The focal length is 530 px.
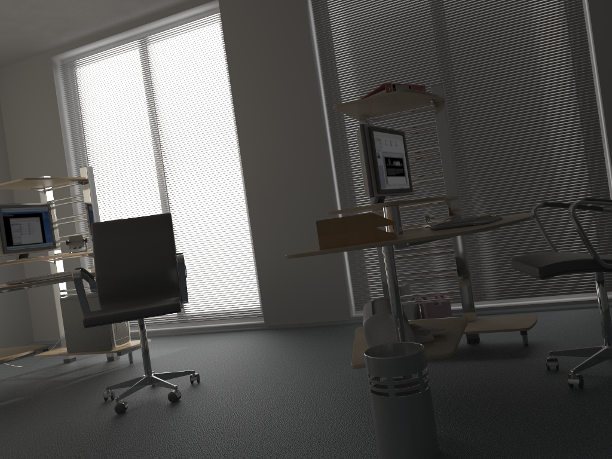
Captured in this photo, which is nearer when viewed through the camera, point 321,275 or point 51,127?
point 321,275

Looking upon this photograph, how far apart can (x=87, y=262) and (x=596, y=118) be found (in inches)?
187

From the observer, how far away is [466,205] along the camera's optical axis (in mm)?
4034

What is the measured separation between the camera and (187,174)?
16.4 ft

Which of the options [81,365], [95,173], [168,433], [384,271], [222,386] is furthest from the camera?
[95,173]

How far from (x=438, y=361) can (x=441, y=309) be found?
35.7 inches

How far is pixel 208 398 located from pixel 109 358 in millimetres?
1766

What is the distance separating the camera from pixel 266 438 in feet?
7.08

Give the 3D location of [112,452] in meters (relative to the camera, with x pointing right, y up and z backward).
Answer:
(-0.82, -0.95, -2.25)

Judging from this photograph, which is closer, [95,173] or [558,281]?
[558,281]

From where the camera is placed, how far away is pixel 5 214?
12.5 ft

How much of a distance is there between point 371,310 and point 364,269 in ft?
6.86

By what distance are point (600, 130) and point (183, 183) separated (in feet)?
11.3

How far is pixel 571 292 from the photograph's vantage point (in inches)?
150

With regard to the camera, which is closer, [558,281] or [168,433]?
[168,433]

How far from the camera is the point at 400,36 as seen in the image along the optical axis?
4156 mm

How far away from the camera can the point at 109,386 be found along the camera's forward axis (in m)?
3.05

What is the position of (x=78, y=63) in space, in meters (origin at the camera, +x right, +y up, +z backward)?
(-2.30, 1.68, -5.36)

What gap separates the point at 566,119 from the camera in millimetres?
3751

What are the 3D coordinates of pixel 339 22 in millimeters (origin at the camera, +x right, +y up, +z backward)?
(276, 1690, -4325)

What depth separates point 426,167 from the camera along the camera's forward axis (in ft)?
13.6

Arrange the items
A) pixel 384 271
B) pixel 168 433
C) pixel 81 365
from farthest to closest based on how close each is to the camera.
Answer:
pixel 81 365, pixel 384 271, pixel 168 433

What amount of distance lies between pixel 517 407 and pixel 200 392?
5.51ft
